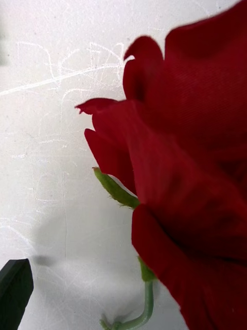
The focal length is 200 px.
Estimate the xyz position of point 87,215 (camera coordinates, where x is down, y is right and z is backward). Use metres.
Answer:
(0.027, -0.018, -0.107)

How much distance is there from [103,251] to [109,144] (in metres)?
0.059

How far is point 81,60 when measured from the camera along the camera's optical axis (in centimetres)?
9.6

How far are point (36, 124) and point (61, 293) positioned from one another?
3.80 inches

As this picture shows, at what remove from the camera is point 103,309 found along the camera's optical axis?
0.377ft

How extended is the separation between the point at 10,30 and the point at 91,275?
13.3 centimetres

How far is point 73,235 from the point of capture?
11.0cm

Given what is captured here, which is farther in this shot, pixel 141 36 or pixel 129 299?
pixel 129 299

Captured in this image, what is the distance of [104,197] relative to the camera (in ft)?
0.345

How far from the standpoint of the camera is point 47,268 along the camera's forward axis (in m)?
0.114

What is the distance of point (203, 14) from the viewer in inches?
3.53

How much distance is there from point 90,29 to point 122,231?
3.98 inches

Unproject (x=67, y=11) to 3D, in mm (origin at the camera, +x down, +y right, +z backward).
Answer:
(-72, -26, -93)

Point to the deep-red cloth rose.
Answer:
(191, 170)

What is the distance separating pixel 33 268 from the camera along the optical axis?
115mm

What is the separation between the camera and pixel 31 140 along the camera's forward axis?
104 millimetres
